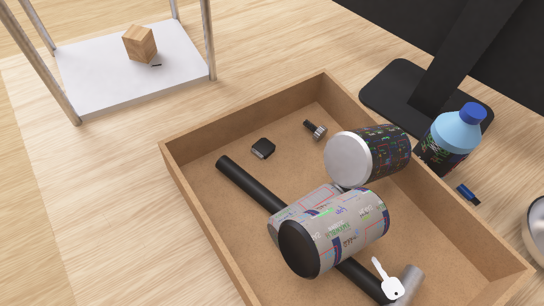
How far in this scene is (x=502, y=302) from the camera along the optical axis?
364mm

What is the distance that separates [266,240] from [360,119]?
242 mm

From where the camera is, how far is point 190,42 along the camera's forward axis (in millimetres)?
661

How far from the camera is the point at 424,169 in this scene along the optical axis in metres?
0.457

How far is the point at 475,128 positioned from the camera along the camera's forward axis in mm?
444

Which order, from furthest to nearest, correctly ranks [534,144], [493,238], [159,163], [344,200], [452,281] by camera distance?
[534,144] → [159,163] → [452,281] → [493,238] → [344,200]

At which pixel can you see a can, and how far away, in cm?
(366, 155), 38.8 cm

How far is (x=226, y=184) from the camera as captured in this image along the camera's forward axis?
19.76 inches

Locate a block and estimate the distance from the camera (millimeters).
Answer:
(139, 44), 581 millimeters

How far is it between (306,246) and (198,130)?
0.239 meters

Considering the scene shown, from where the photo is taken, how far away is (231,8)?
2.492 feet

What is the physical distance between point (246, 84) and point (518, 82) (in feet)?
1.439

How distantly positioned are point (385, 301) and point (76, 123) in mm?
534

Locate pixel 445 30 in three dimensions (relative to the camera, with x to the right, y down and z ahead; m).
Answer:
(0.273, -0.192, 0.515)

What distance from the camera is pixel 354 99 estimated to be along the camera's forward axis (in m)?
0.522

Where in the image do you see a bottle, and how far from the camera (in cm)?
(451,138), 45.4 cm

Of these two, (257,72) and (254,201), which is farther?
(257,72)

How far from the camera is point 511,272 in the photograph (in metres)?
0.410

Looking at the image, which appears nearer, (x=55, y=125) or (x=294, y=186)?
(x=294, y=186)

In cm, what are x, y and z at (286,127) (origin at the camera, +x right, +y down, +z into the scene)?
(2.6, -4.4, 57.1)
